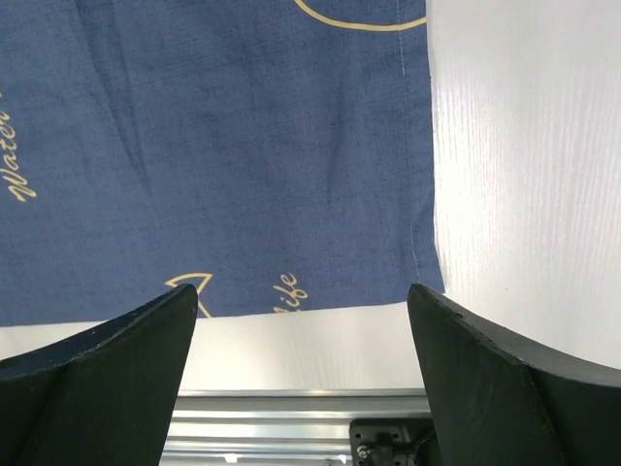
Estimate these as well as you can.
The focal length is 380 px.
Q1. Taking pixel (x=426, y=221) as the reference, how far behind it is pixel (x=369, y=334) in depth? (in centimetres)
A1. around 5.1 cm

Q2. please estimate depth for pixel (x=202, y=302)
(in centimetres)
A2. around 38.5 cm

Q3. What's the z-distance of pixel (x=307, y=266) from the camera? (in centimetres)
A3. around 35.7 cm

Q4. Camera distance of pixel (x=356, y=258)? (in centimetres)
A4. around 34.7 cm

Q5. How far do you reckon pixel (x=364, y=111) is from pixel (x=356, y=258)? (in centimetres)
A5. around 12.8 cm

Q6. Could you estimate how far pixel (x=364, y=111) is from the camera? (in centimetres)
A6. around 30.1 cm

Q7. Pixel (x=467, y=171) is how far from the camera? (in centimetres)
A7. around 31.0 cm

